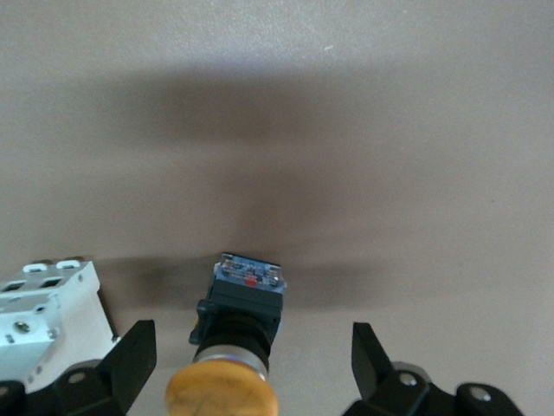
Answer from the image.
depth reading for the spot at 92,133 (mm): 149
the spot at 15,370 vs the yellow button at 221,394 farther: spot at 15,370
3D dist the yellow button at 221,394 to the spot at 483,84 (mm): 165
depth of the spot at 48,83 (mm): 140
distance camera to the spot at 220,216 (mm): 167
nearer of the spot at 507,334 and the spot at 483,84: spot at 483,84
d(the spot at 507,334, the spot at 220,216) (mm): 191
